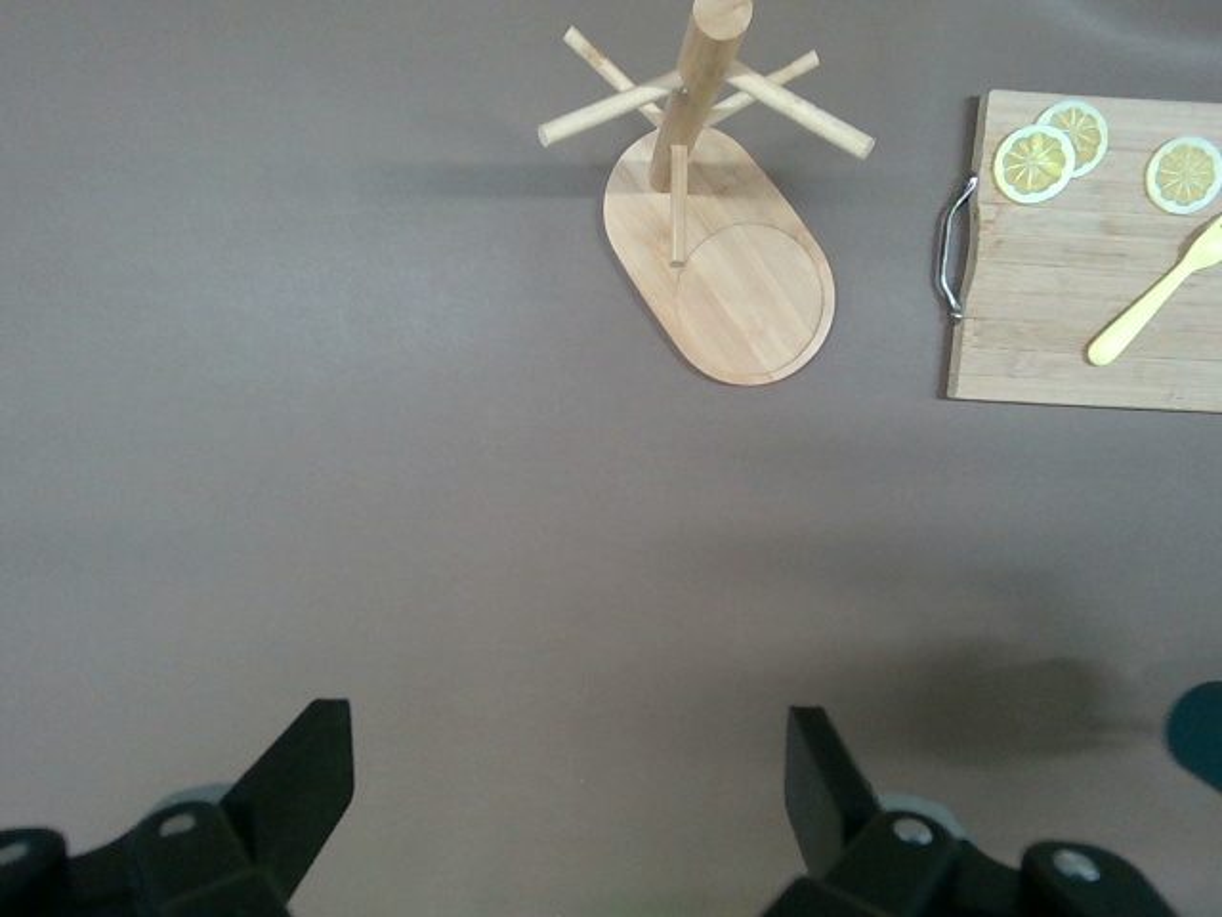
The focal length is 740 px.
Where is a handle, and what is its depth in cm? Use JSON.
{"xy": [1127, 325], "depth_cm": 59.2}
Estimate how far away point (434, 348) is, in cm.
60.0
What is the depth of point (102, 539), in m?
0.61
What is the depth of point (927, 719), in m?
0.66
